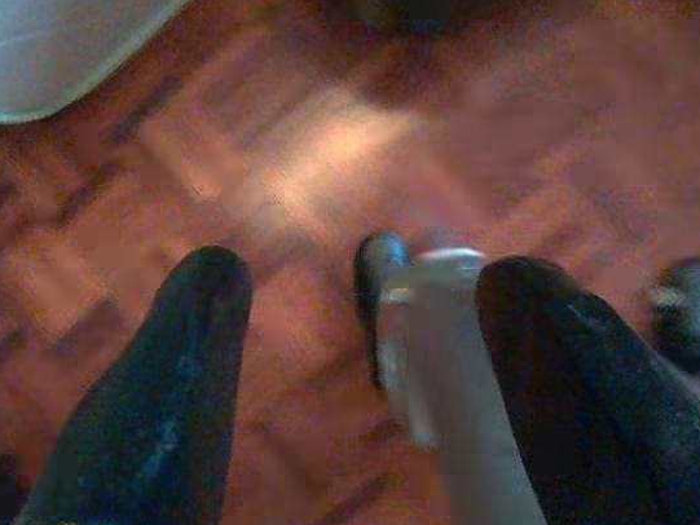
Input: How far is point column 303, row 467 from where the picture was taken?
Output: 67.4 cm.
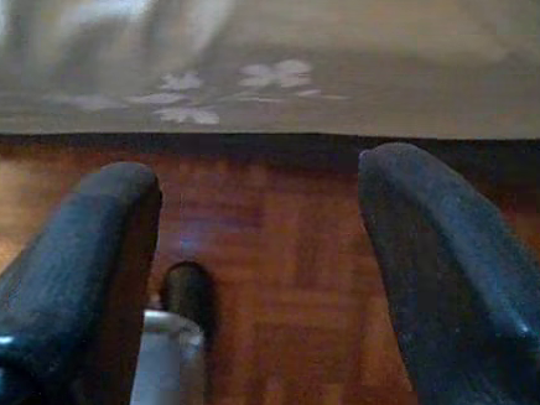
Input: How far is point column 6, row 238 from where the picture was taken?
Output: 64.3 cm.
